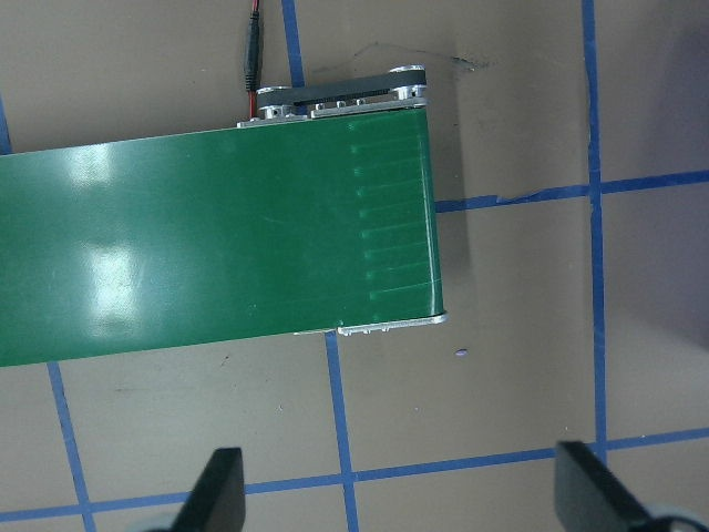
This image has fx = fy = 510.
[request] Tell me if point (214, 375) is beyond 100cm from the camera. Return a boolean.
[reply] false
[request] Tell me if point (132, 472) is beyond 80cm from the camera. Return a boolean.
[reply] false
[request] Tell me if point (505, 295) is beyond 20cm from the camera. Return a boolean.
[reply] true
[request] Tell me if point (54, 123) is beyond 30cm from the camera. Return a boolean.
[reply] true
[request] Tell me if point (534, 345) is beyond 30cm from the camera. Return a boolean.
[reply] true
[request] Tell me if point (338, 401) is beyond 20cm from the camera. Return a boolean.
[reply] true
[request] Give the 3D distance separating point (54, 123) and point (505, 295). Use centimeters. Round it. Digits only.
[reply] 40
[request] what depth is point (203, 136) at
Use centimeters. Round it. Digits only.
[reply] 36
